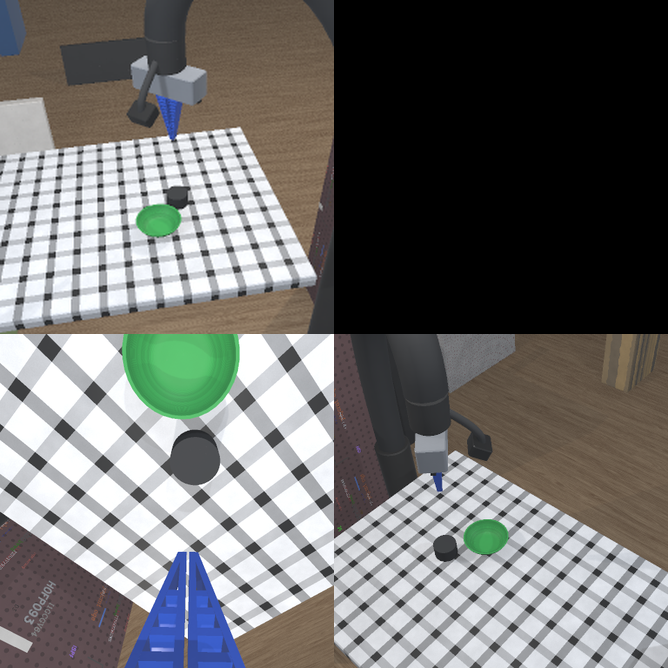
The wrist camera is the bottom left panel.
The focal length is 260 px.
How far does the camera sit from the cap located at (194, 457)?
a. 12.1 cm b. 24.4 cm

b. 24.4 cm

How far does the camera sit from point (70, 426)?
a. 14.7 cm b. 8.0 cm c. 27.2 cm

c. 27.2 cm

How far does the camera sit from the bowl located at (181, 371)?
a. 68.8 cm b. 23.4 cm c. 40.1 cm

b. 23.4 cm

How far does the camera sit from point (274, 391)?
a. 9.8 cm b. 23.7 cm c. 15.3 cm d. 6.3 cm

b. 23.7 cm

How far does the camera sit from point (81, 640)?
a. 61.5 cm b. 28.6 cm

a. 61.5 cm

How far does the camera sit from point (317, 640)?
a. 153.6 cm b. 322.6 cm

a. 153.6 cm

